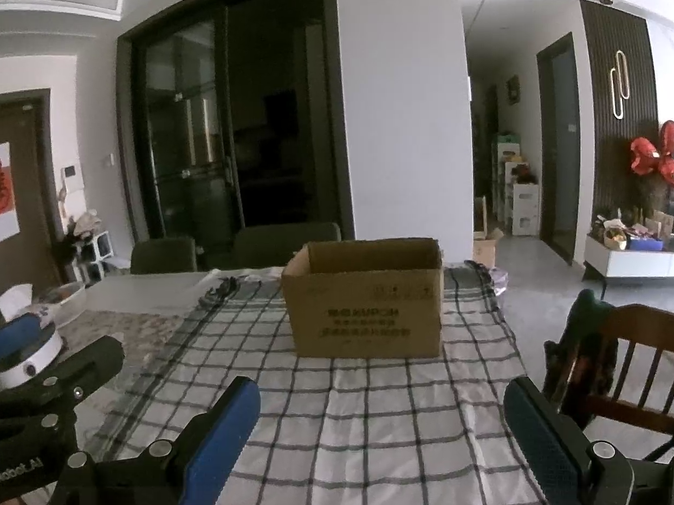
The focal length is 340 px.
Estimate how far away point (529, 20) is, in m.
2.278
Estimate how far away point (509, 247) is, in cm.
323.0
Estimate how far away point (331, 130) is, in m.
1.573
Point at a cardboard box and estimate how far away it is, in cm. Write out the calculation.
Pixel: (357, 297)
Edges: (285, 300), (442, 297)
Size in pixels = sqrt((442 - 285)^2 + (300 - 297)^2) = 157 px
Actual size ≈ 23.2 cm
Depth = focal length * actual size / size in pixels = 340 * 23.2 / 157 = 50.2 cm
